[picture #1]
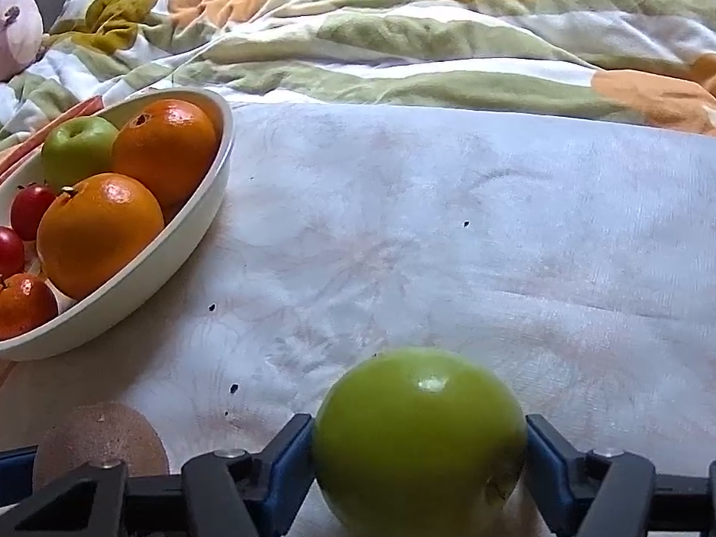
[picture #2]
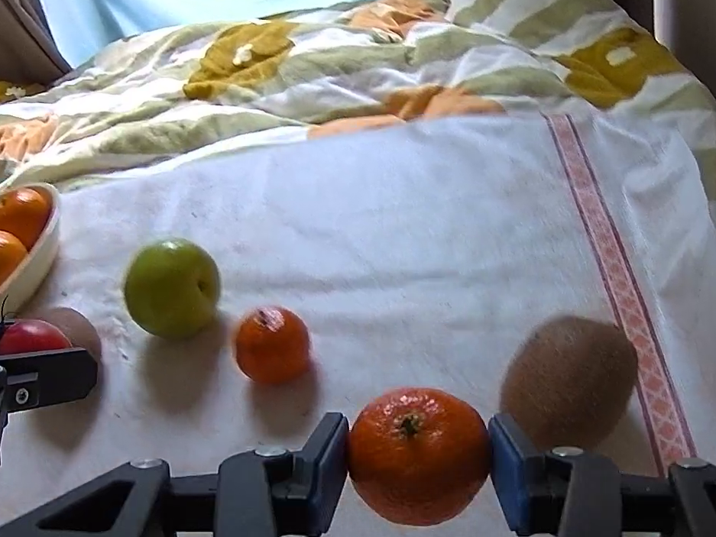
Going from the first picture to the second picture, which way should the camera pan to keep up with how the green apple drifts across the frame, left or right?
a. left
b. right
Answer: a. left
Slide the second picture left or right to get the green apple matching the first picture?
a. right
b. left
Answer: a. right
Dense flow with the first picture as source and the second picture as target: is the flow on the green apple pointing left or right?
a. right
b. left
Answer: b. left
